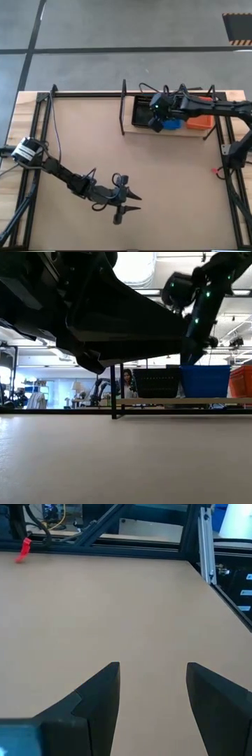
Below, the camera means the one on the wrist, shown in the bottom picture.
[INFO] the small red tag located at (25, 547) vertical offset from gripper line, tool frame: Up by 0.062m.
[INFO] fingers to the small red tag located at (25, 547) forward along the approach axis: 0.342m.
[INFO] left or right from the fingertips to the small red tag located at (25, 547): Left.
